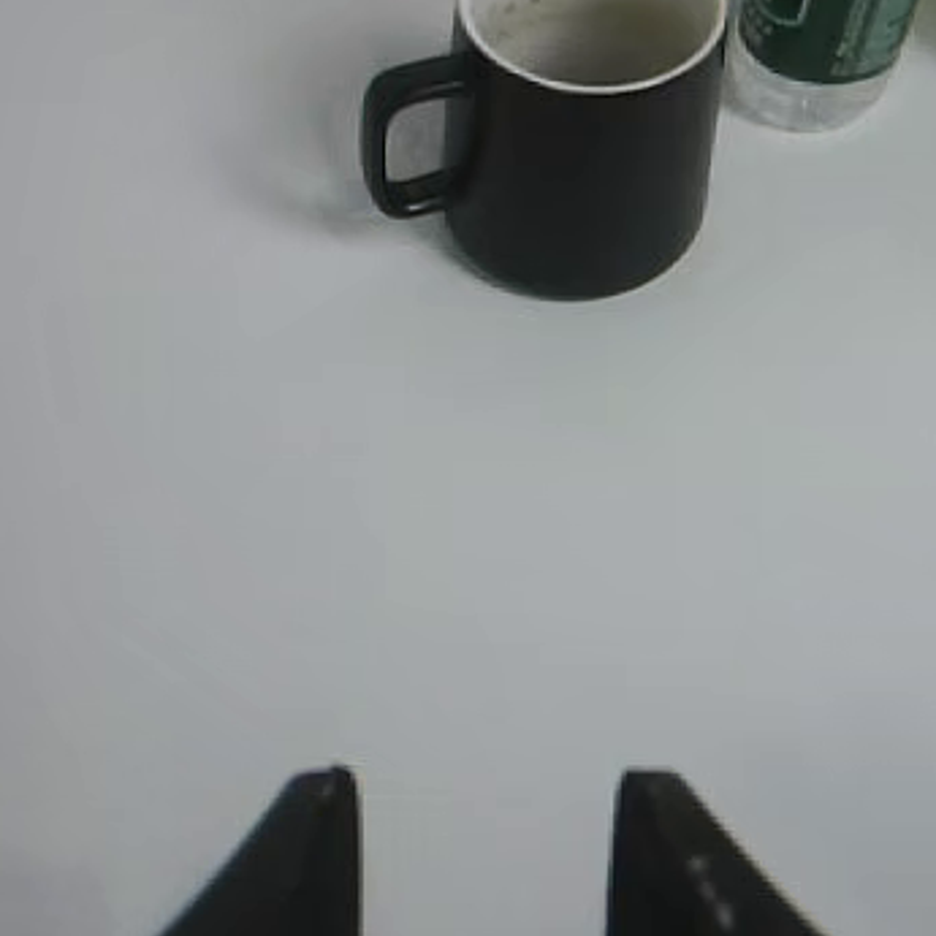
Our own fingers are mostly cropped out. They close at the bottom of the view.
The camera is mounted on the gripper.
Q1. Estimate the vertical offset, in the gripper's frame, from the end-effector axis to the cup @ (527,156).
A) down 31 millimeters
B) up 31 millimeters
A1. B

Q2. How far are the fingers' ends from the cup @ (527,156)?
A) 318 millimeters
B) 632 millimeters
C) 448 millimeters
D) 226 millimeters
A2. A

